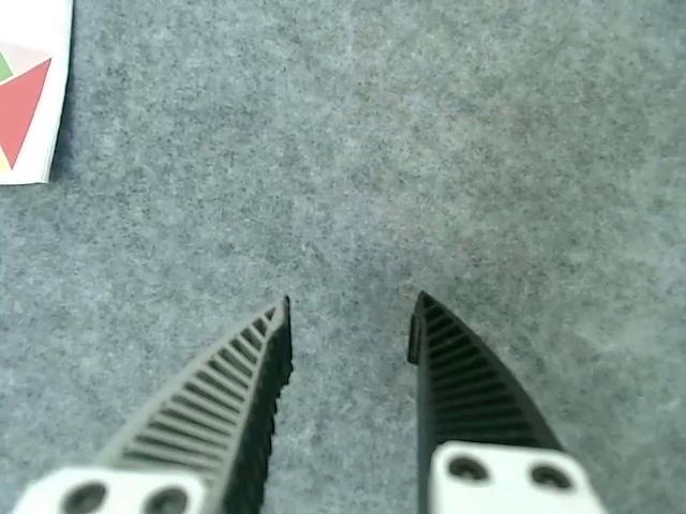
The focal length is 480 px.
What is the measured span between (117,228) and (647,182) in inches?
7.94

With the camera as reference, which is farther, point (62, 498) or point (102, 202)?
point (102, 202)

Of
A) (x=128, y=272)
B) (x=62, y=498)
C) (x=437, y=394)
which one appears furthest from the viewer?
(x=128, y=272)

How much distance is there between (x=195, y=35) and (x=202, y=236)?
7.5 cm

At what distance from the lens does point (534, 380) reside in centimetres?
18.3

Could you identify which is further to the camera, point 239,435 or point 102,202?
point 102,202

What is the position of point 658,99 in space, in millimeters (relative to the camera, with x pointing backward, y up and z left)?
(-189, 63, -124)

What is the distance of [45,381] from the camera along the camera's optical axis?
17.5 centimetres

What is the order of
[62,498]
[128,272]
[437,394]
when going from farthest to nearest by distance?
1. [128,272]
2. [437,394]
3. [62,498]

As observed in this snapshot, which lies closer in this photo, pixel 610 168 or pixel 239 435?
pixel 239 435

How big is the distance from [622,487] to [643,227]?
3.92 inches

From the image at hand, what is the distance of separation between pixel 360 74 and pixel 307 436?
0.449 ft

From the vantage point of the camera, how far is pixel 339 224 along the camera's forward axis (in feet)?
0.59

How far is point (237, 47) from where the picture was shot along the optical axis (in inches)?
7.15

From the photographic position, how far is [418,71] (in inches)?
7.28

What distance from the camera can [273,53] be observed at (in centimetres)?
18.2

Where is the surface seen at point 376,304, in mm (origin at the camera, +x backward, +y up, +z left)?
(-181, -17, -13)

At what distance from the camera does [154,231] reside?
0.18 metres

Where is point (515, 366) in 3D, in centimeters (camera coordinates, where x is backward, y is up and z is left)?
(-18.3, -4.0, -6.6)

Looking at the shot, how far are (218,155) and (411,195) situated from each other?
2.89 inches

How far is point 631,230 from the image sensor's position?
18.7 cm

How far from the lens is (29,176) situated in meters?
0.17

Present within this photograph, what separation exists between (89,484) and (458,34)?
7.29 inches
